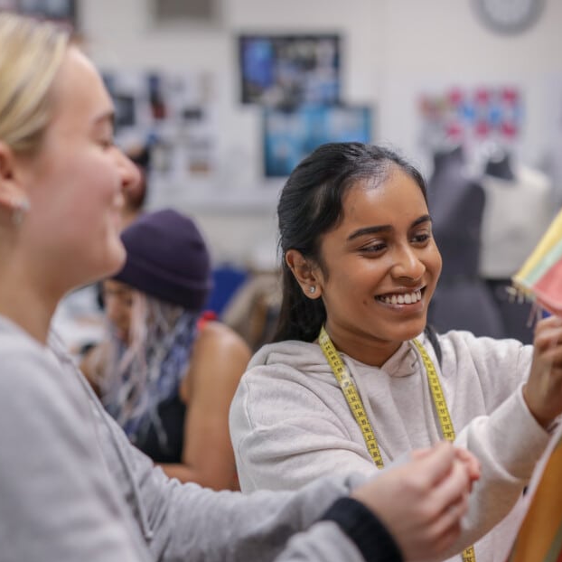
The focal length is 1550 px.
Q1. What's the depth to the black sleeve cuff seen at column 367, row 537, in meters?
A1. 1.518 m

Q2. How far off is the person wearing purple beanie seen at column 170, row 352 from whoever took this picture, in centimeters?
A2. 284.1 cm

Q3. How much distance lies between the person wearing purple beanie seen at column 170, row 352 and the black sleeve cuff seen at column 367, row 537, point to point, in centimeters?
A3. 139.2 cm

